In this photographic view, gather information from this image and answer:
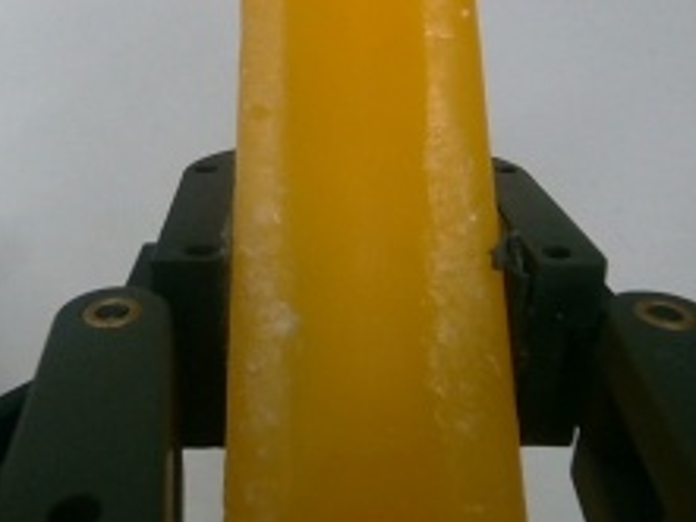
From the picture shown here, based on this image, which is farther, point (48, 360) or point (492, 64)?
point (492, 64)

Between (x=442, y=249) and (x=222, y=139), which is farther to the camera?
(x=222, y=139)

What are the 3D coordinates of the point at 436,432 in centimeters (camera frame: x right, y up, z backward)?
(0.9, -1.8, -7.5)

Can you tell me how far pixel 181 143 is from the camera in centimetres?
24.1

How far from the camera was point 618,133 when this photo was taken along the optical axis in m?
0.252

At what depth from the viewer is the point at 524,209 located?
3.64 inches

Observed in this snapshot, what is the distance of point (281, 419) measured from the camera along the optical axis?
0.074m

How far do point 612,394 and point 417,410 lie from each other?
21mm

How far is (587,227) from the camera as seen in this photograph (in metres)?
0.241

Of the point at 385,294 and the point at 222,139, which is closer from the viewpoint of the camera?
the point at 385,294

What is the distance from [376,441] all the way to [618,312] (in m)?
0.030

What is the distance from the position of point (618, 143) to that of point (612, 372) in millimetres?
197

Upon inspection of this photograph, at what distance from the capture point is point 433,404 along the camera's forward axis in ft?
0.249

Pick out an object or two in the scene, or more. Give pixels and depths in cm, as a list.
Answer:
- orange bar (363, 224): 8.2 cm

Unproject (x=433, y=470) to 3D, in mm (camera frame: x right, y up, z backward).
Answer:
(9, -22, -74)

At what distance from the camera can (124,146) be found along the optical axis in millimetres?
240

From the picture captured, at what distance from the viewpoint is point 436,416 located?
0.075 m

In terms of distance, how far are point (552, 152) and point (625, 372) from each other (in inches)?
7.42
